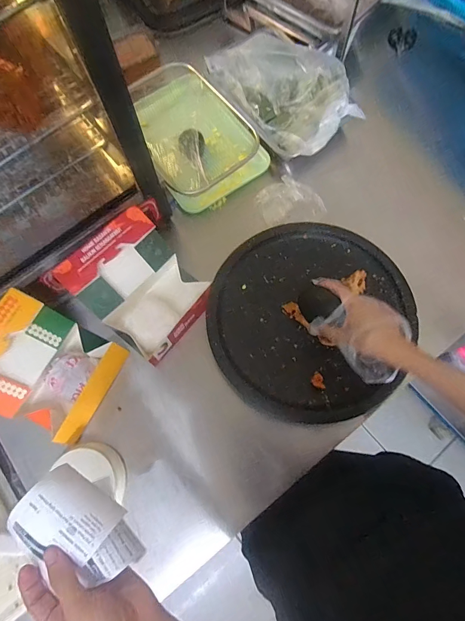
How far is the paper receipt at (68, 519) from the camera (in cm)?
32.0
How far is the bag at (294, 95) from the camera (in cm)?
72.4
